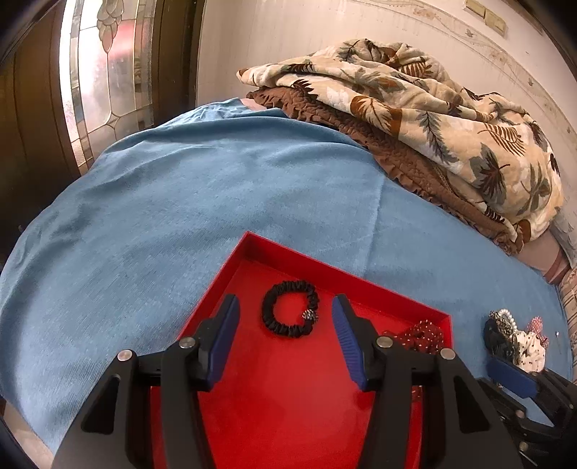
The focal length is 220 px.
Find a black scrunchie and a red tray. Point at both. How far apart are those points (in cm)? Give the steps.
Black scrunchie: at (295, 331), depth ≈ 16.9 cm
Red tray: at (285, 404), depth ≈ 13.4 cm
Offset across the image ≈ 5.1 cm
Depth offset = 16.9 − 13.4 = 3.5 cm
Distance = √(offset across the image² + depth offset²) = √(5.1² + 3.5²) = 6.2 cm
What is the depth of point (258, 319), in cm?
17.7
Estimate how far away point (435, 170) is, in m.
0.39
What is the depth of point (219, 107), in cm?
46.0
